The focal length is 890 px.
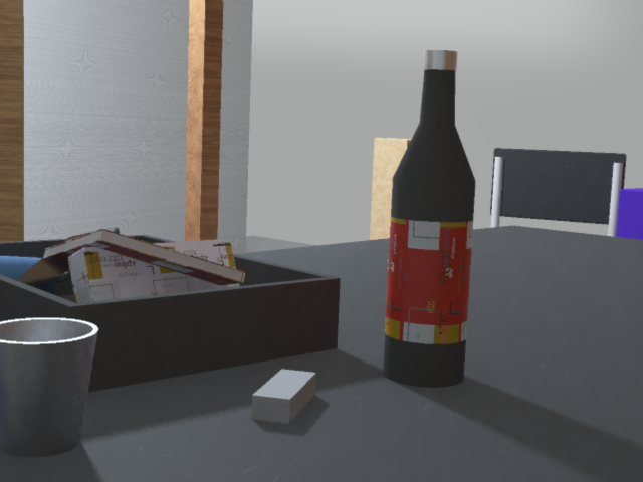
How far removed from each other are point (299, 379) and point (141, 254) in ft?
0.739

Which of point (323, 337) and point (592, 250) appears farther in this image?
point (592, 250)

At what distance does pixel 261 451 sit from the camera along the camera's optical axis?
24.68 inches

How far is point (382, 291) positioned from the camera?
1.279m

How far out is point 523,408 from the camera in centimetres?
75.3

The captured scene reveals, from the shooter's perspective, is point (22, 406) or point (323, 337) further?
point (323, 337)

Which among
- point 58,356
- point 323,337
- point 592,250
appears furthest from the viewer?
point 592,250

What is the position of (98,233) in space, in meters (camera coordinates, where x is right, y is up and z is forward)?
(-0.214, 0.007, 0.851)

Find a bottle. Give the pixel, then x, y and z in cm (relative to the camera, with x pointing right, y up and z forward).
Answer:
(430, 242), at (9.6, -0.1, 78.7)

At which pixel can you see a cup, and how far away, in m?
(38, 383), 0.585 m

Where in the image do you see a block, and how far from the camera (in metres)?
(283,396), 0.694 metres

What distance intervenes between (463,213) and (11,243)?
0.587 metres

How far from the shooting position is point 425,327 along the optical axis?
797 millimetres

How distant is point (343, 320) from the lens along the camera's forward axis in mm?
1071

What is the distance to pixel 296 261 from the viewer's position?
1.539m

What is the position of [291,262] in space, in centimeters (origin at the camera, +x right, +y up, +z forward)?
(-5.1, -3.7, 152.5)

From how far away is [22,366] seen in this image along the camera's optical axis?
58.0 cm

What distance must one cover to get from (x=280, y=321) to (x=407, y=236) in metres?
0.166

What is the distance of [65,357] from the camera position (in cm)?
58.9

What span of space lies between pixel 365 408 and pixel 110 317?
0.228m
